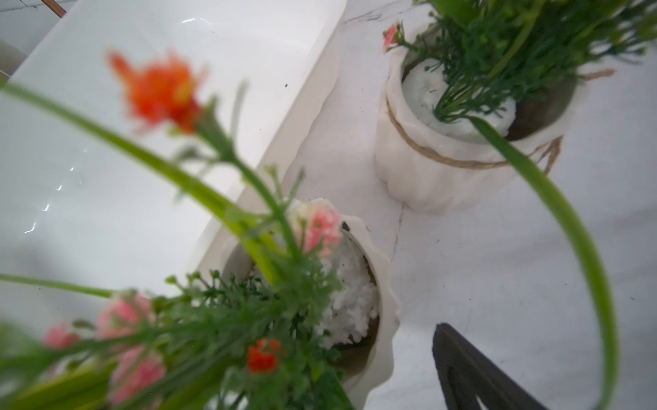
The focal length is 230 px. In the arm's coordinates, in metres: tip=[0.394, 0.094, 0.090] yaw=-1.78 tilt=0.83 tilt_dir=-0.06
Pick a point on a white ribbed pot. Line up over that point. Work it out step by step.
White ribbed pot: at (439, 171)
Going straight down, the gripper lands at: (337, 320)
Gap right in the image: about 0.059 m
Gap up in the image: about 0.070 m
Image right, in the arm's axes = (cos(yaw), sin(yaw)) = (cos(-1.78), sin(-1.78)) = (-0.208, -0.978)
Image up, in the arm's axes = (-sin(yaw), cos(yaw)) = (0.978, -0.208)
Move = gap right * image right + gap up * image up = 0.059 * (-0.208, -0.978) + 0.070 * (0.978, -0.208) = (0.056, -0.072) m
Goal = tip + move = (0.394, 0.094) + (0.056, -0.072) = (0.450, 0.022) m
Length of the move = sqrt(0.056^2 + (-0.072)^2) = 0.091 m
Lined up already (within 0.02 m)? 0.091 >= 0.02, so no
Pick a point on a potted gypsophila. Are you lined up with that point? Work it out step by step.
Potted gypsophila: at (133, 369)
Going straight down, the gripper lands at: (337, 320)
Gap right in the image: about -0.040 m
Gap up in the image: about -0.001 m
Image right, in the arm's axes = (cos(yaw), sin(yaw)) = (cos(-1.78), sin(-1.78)) = (-0.208, -0.978)
Image up, in the arm's axes = (-sin(yaw), cos(yaw)) = (0.978, -0.208)
Move = gap right * image right + gap up * image up = -0.040 * (-0.208, -0.978) + (-0.001) * (0.978, -0.208) = (0.007, 0.039) m
Goal = tip + move = (0.394, 0.094) + (0.007, 0.039) = (0.401, 0.133) m
Length of the move = sqrt(0.007^2 + 0.039^2) = 0.040 m
Lined up (within 0.02 m)? 0.040 >= 0.02, so no
